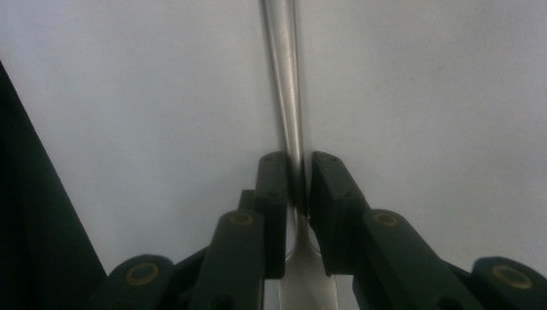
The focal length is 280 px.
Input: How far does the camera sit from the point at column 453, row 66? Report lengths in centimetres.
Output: 10.6 cm
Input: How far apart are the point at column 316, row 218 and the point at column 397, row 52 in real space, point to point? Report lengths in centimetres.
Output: 7.1 cm
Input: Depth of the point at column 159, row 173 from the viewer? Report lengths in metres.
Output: 0.112 m
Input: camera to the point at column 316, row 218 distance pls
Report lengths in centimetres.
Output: 8.5 cm
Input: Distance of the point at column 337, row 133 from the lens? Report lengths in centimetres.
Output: 10.9 cm
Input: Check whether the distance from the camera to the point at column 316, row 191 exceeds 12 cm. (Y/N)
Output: N
